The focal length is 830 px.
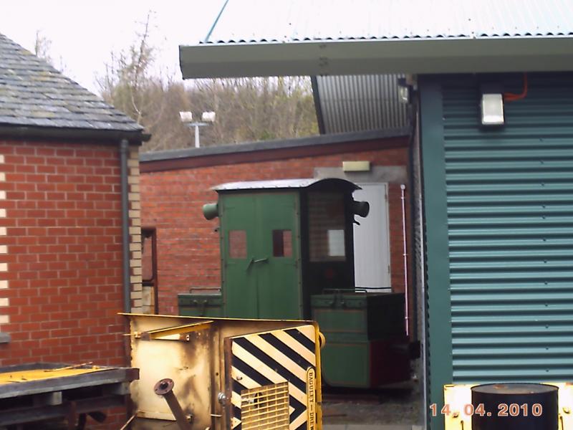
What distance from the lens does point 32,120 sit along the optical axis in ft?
24.4

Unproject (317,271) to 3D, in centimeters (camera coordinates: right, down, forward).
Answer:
(38, 69, 1016)

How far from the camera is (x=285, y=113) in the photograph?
32.3 meters

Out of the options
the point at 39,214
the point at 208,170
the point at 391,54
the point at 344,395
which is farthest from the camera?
the point at 208,170

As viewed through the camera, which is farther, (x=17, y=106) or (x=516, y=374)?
(x=17, y=106)

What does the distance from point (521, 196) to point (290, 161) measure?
25.3ft

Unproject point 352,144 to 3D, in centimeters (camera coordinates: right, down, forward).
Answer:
(107, -114, 1347)

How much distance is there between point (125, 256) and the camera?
7.85 meters

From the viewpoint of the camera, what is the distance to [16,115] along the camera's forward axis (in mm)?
7449

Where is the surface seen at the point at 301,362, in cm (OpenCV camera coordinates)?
(11, 108, 611)

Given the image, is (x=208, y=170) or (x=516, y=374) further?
(x=208, y=170)

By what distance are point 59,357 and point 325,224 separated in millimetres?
3961

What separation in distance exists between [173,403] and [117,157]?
2.94m

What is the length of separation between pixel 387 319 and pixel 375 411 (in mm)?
1042

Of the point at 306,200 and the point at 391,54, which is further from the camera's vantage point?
the point at 306,200

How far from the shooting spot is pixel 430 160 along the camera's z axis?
6375mm

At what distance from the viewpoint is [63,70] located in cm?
3175

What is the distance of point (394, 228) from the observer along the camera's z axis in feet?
44.0

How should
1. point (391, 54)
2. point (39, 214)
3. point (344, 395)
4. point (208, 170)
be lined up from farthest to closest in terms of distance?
point (208, 170), point (344, 395), point (39, 214), point (391, 54)

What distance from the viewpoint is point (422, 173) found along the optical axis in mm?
6590

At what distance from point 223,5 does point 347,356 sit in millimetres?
4560

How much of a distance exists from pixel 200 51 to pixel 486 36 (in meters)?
1.95

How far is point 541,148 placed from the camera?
20.9ft
